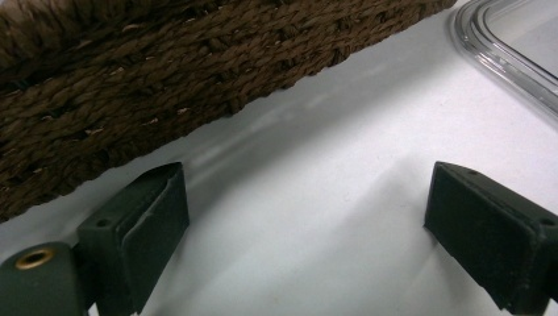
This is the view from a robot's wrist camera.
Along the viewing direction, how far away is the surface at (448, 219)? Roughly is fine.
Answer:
Roughly 0.08 meters.
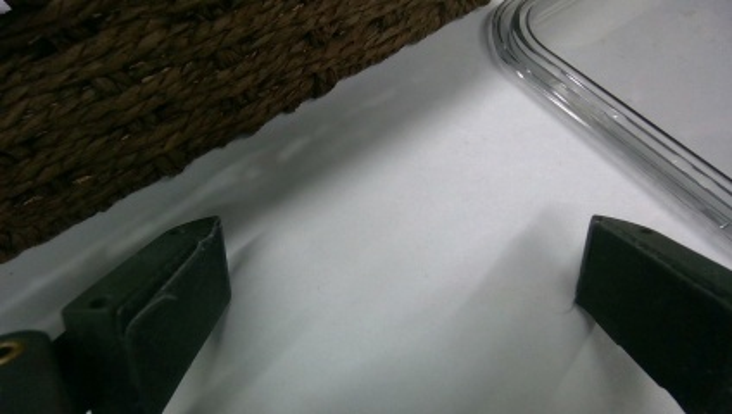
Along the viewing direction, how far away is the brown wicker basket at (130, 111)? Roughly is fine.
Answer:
Roughly 0.09 meters.
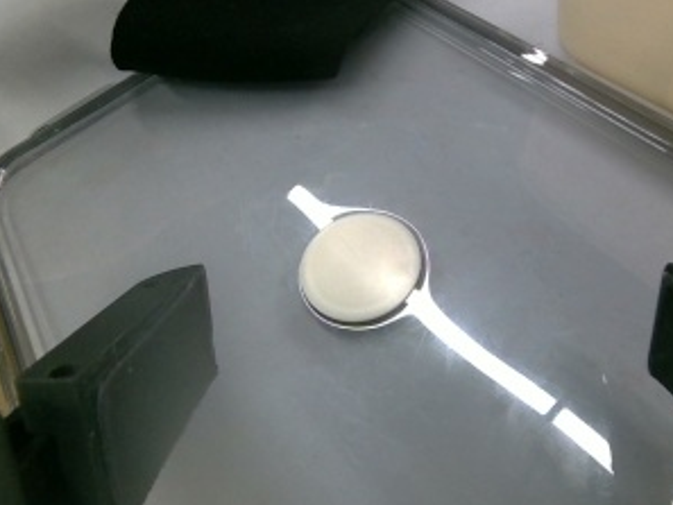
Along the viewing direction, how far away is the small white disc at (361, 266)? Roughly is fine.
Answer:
Roughly 0.14 meters.
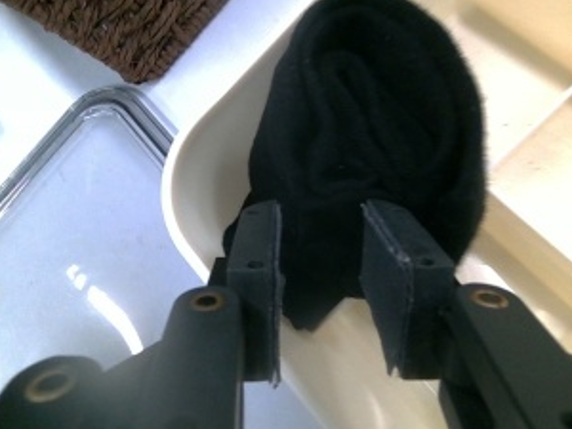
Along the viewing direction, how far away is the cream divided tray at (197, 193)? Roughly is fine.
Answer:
Roughly 0.12 meters.
